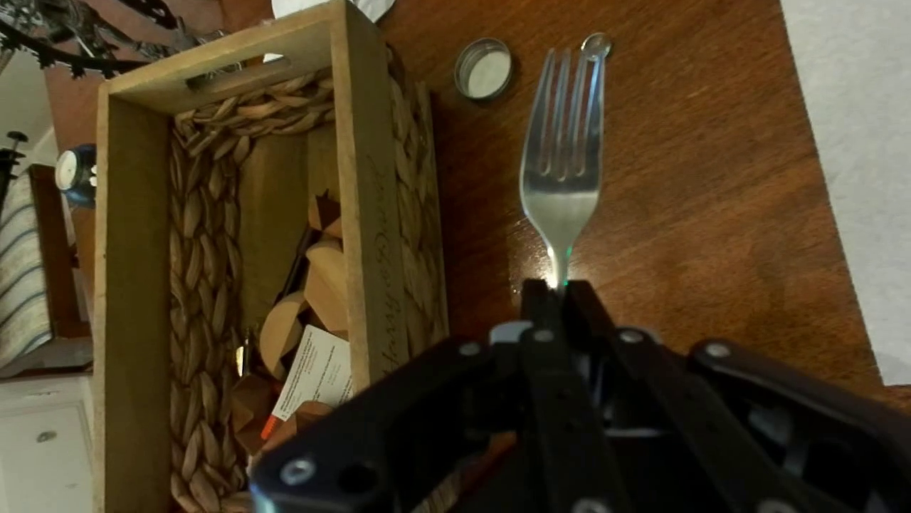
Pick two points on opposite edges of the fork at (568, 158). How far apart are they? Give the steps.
Real span ≈ 2.7 cm
Opposite edges: (522, 155), (602, 161)
Span in the image = √((602 − 522)² + (161 − 155)²) = 80 px
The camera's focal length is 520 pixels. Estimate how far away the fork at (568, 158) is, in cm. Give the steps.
Distance = focal length × real span ÷ span in the image = 520 × 2.7 ÷ 80 = 17.6 cm
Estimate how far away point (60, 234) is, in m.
1.43
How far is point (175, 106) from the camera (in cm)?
37.2
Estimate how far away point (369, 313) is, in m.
0.26
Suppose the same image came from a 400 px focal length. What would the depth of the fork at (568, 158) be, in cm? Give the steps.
Distance = focal length × real span ÷ span in the image = 400 × 2.7 ÷ 80 = 13.5 cm
